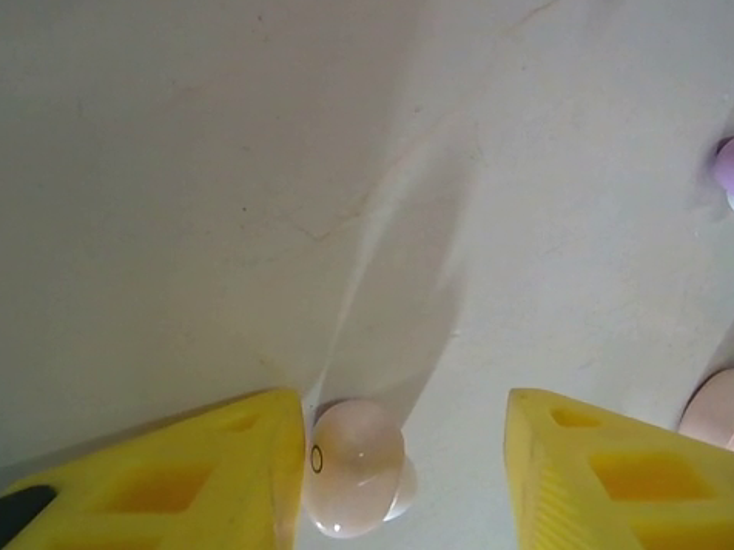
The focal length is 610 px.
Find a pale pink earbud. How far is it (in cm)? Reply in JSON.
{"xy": [350, 489], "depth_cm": 9.2}
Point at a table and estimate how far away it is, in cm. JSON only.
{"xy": [131, 103], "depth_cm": 6.5}
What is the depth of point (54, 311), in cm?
6.8
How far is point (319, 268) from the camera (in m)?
0.088
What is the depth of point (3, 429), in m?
0.070
